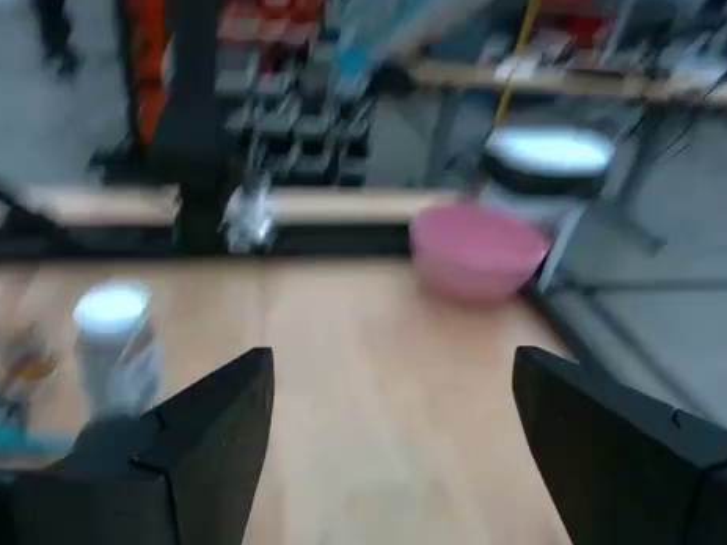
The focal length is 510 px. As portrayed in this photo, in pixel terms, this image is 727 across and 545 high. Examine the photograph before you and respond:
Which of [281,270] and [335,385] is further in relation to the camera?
[281,270]

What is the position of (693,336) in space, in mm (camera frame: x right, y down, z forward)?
(1298, 255, 2047)

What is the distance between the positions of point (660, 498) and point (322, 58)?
84.59 inches

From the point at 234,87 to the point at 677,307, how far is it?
2067 millimetres

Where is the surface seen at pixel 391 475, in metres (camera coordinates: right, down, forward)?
(0.021, 0.151, 0.379)

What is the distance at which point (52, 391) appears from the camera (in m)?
0.401

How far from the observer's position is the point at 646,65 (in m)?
2.405

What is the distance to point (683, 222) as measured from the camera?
117.16 inches

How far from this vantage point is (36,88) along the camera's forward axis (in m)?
3.346

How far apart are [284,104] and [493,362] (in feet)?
5.957

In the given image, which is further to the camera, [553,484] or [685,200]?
[685,200]

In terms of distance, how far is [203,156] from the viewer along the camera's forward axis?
50.8cm

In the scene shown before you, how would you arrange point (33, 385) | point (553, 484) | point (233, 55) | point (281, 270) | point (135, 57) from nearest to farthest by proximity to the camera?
1. point (553, 484)
2. point (33, 385)
3. point (281, 270)
4. point (233, 55)
5. point (135, 57)

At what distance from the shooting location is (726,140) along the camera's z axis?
453.9 cm

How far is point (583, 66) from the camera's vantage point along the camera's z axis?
90.52 inches

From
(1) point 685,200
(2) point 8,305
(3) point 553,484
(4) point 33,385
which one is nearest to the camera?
(3) point 553,484

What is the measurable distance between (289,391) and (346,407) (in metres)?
0.050

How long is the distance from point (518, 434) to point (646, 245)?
2625mm

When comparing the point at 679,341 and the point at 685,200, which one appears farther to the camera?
the point at 685,200

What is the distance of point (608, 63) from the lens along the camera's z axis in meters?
2.363

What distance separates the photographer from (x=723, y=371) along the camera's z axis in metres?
1.889

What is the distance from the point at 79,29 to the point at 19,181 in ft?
2.434

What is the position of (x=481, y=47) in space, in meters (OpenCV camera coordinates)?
(0.467, -0.896, 2.057)
